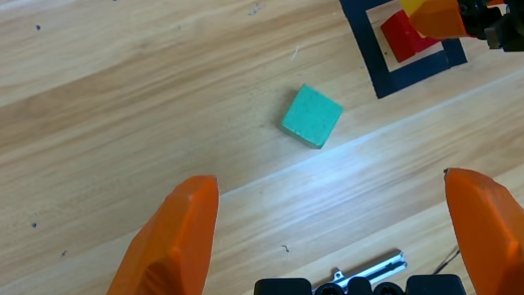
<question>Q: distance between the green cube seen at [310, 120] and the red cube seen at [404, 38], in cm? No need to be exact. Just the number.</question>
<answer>11</answer>
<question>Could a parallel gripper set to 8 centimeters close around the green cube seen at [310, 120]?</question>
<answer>yes</answer>
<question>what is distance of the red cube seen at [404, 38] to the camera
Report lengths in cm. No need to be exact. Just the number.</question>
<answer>35</answer>
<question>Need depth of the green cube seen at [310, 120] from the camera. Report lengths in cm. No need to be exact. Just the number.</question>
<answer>33</answer>
